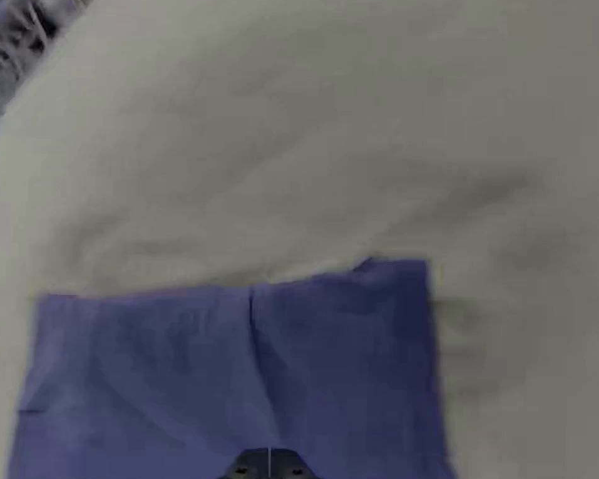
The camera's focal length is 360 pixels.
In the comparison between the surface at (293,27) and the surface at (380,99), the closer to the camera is the surface at (380,99).
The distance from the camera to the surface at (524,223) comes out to 16.7 centimetres.
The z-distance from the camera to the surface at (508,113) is 19.9 centimetres.
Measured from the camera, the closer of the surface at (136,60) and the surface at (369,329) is the surface at (369,329).
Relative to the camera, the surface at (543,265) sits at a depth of 15.5 centimetres.
